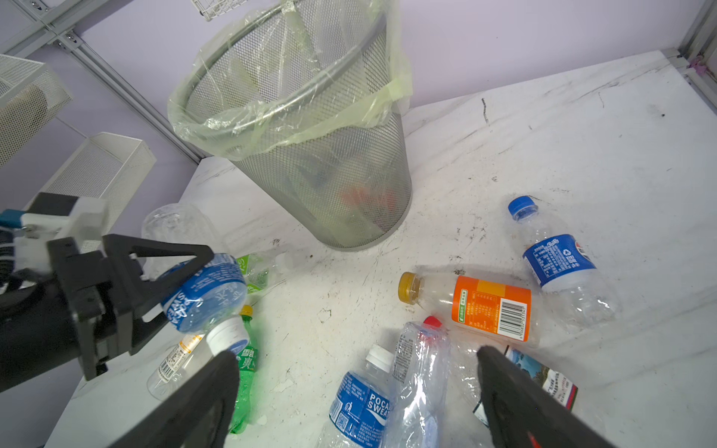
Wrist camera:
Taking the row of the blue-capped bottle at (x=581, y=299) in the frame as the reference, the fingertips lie below it.
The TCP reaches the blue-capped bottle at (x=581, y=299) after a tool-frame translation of 23.4 cm to the right, 9.9 cm down and 13.0 cm forward.
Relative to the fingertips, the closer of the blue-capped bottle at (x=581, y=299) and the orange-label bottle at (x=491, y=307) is the orange-label bottle.
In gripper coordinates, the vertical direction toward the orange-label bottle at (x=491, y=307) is down.
